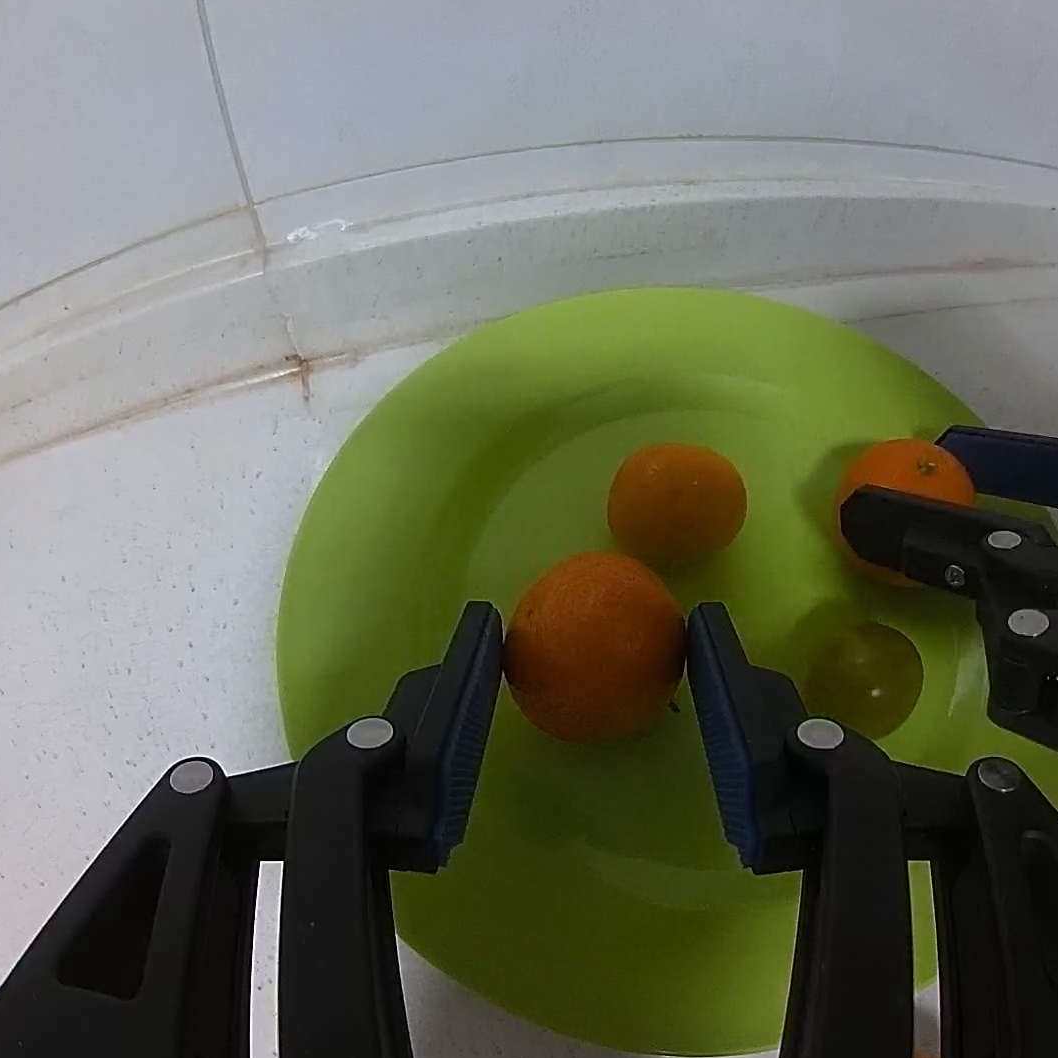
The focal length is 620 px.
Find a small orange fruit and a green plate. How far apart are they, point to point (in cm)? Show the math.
Small orange fruit: pixel (592, 661), depth ≈ 10.3 cm
Green plate: pixel (592, 901), depth ≈ 10.3 cm
Gap in the image plane ≈ 5.5 cm
Depth gap = 10.3 - 10.3 = 0.0 cm
Straight-line distance = √(gap in the image plane² + depth gap²) = √(5.5² + 0.0²) = 5.5 cm
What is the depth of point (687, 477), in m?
0.143
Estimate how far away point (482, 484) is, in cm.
16.6
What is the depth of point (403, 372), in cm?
20.6
